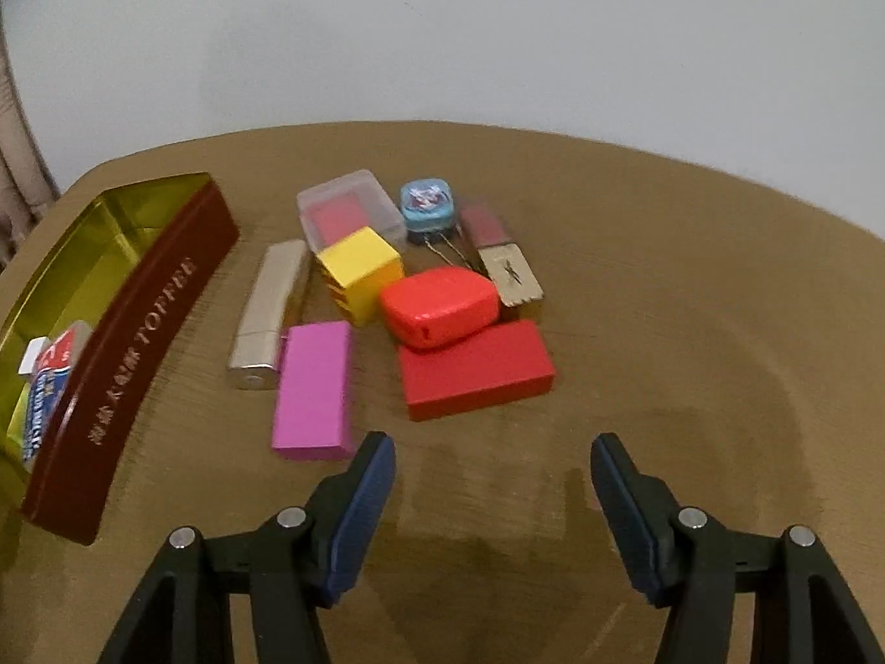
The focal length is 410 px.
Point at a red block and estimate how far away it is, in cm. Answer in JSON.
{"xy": [503, 364], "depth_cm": 17.2}
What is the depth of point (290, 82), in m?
0.334
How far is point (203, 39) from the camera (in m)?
0.282
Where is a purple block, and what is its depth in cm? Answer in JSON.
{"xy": [312, 426], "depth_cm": 15.0}
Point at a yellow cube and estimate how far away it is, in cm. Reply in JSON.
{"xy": [359, 265], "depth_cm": 18.2}
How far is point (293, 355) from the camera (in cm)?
16.9
